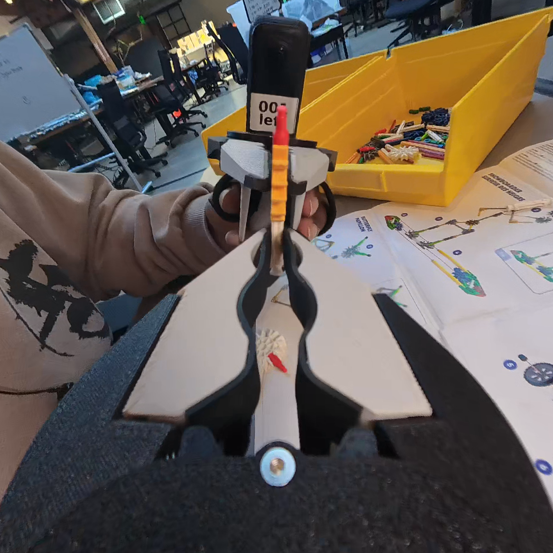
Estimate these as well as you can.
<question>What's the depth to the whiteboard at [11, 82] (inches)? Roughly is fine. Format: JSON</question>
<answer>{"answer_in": 97}</answer>
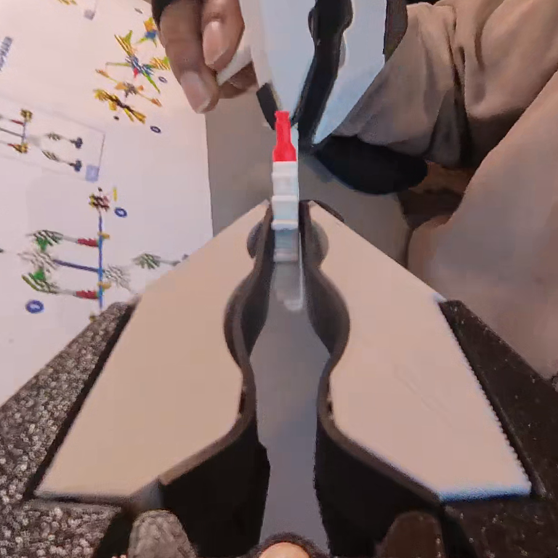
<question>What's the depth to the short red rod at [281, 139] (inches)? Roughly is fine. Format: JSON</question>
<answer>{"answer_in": 5}</answer>
